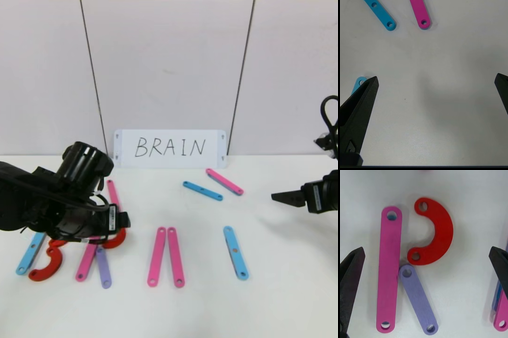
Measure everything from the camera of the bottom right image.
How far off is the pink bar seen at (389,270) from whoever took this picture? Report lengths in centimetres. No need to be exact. The depth is 16 centimetres.
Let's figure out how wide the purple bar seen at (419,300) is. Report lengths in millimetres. roughly 19 millimetres
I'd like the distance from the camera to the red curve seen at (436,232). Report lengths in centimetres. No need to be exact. 17 centimetres.
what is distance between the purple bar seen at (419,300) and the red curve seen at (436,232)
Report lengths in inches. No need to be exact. Close to 3 inches.
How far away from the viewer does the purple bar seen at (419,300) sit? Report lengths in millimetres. 174 millimetres from the camera.
